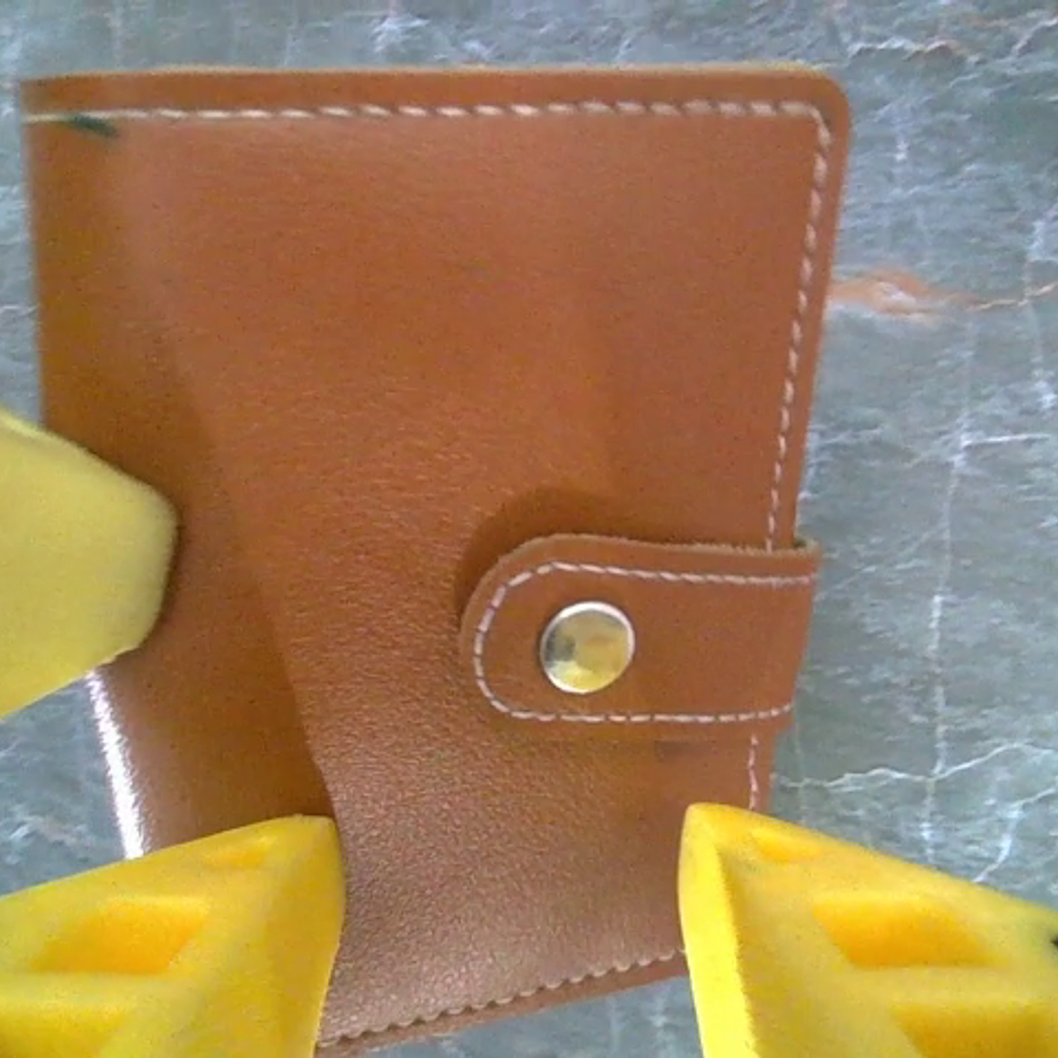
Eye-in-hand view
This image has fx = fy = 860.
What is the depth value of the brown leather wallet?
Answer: 3.3 inches
